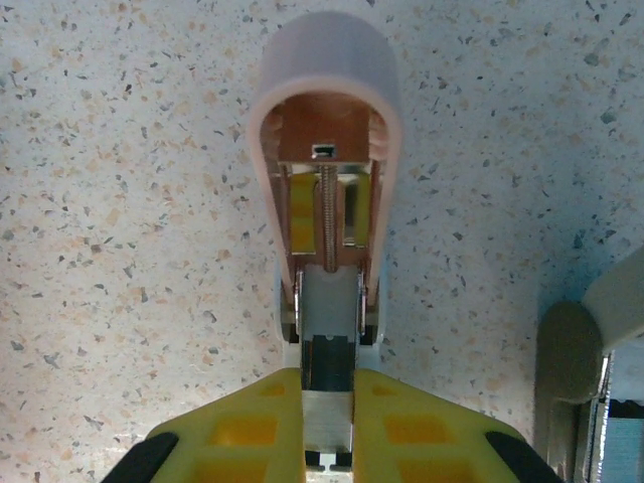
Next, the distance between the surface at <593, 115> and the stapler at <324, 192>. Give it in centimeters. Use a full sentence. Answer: The stapler at <324, 192> lies at a distance from the surface at <593, 115> of about 9.1 centimeters.
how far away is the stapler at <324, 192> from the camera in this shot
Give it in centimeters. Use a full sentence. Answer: Relative to the camera, the stapler at <324, 192> sits at a depth of 7.6 centimeters.
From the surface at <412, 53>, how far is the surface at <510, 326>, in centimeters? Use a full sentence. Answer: The segment joining the surface at <412, 53> and the surface at <510, 326> has a length of 8.6 centimeters.
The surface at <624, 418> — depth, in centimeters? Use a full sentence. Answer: The surface at <624, 418> sits 9.7 centimeters from the camera.
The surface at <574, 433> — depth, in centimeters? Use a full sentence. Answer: The distance between the lens and the surface at <574, 433> is 10.2 centimeters.
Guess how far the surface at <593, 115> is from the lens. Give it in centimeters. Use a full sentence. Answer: In camera coordinates, the surface at <593, 115> has a depth of 11.3 centimeters.
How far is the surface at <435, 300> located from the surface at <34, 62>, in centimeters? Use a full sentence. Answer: The surface at <435, 300> and the surface at <34, 62> are 14.3 centimeters apart.
